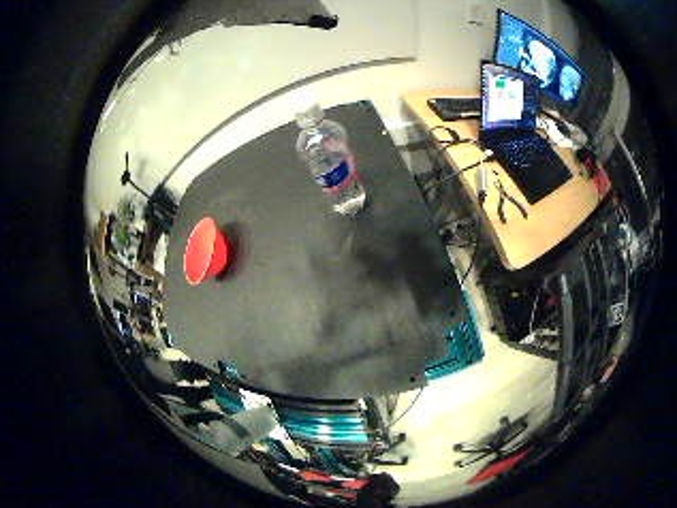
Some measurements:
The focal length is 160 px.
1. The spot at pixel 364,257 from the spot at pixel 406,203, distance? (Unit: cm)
13.5
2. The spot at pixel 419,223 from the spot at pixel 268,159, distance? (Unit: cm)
52.6
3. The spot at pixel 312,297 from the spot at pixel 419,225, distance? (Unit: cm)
23.7
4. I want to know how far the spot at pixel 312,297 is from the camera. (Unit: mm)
303
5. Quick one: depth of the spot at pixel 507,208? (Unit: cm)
22.4
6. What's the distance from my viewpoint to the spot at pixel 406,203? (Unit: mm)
289
